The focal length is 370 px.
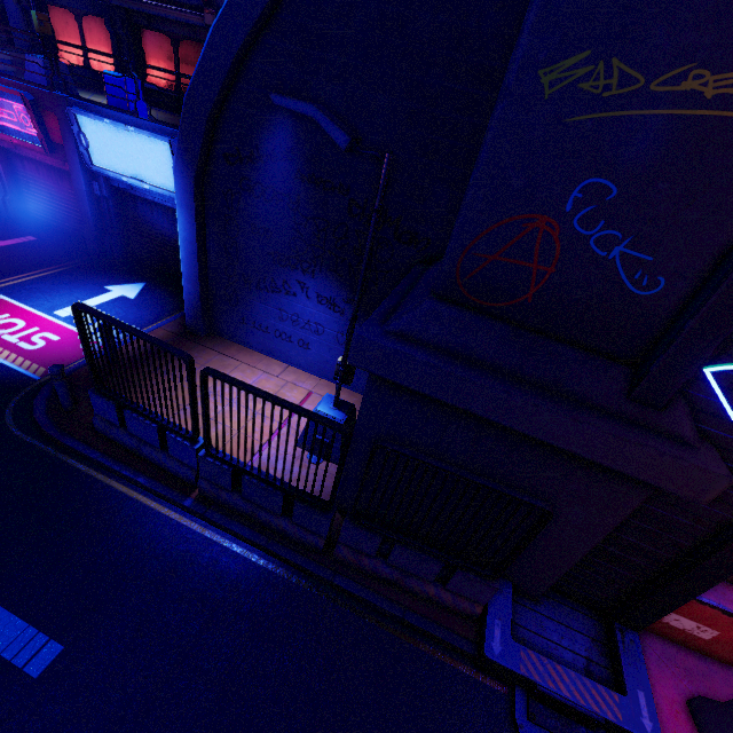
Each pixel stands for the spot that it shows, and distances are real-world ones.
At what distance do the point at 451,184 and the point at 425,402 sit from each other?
4.21 m

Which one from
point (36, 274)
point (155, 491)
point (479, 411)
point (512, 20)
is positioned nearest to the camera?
point (479, 411)

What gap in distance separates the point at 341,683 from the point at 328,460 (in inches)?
121

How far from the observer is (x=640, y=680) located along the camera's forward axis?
5.52 meters

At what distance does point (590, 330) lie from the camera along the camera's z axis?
4.30 meters

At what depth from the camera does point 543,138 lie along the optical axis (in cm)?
359

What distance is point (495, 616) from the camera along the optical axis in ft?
19.1

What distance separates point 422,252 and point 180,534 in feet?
22.5

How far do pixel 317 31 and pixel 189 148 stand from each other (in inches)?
137

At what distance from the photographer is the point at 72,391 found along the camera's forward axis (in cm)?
797

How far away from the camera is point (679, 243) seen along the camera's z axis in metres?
3.62

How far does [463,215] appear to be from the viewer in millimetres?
4176

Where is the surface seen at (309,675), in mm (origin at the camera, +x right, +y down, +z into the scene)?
(-790, 4300, 5105)

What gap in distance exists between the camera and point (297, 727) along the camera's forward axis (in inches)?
183

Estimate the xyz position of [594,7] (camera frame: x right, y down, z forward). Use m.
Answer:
(1.90, -2.99, 3.05)

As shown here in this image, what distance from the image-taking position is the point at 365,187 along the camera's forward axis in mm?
7246

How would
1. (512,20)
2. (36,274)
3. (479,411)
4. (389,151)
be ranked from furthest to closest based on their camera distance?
(36,274) > (512,20) > (389,151) > (479,411)

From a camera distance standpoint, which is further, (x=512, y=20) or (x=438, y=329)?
(x=512, y=20)

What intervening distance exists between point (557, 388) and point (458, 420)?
1.30 metres

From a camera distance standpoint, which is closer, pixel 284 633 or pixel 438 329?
pixel 438 329

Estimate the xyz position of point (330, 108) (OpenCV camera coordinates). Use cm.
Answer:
(-67, -478, 678)

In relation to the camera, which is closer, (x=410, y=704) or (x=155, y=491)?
(x=410, y=704)

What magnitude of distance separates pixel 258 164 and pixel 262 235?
146cm
